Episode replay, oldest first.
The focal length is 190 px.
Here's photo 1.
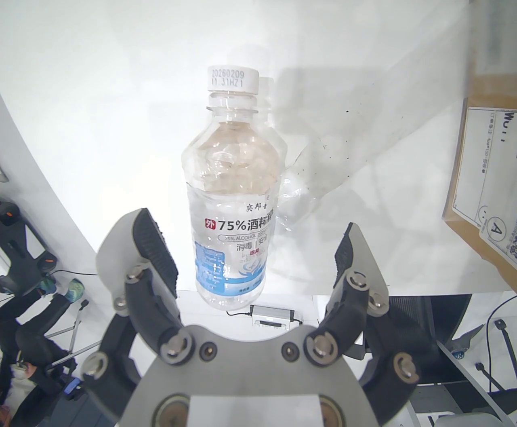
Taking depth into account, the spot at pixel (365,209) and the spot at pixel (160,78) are 0.195 m apart.
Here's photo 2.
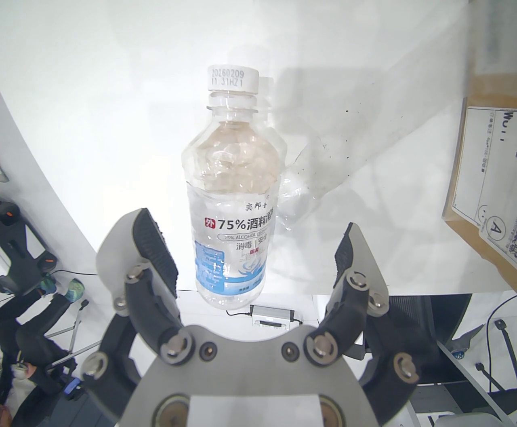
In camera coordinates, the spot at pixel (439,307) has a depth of 0.595 m.
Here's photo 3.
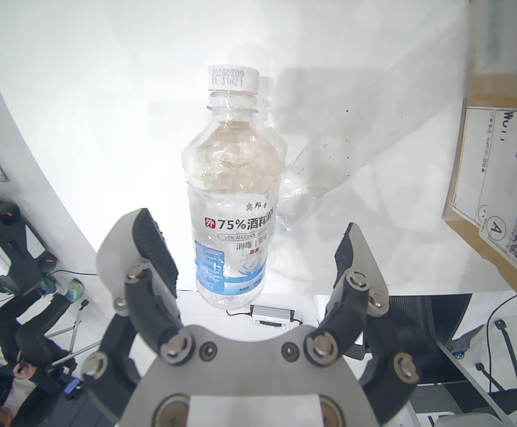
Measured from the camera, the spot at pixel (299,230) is 0.188 m away.
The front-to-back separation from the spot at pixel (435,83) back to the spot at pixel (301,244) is 0.085 m.
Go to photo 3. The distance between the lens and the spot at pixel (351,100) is 0.127 m.
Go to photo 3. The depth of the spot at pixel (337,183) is 0.158 m.
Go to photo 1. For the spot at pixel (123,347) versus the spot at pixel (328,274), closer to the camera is the spot at pixel (123,347).
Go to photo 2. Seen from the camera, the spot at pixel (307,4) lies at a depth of 0.105 m.
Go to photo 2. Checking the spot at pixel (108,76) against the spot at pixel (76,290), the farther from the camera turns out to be the spot at pixel (76,290).
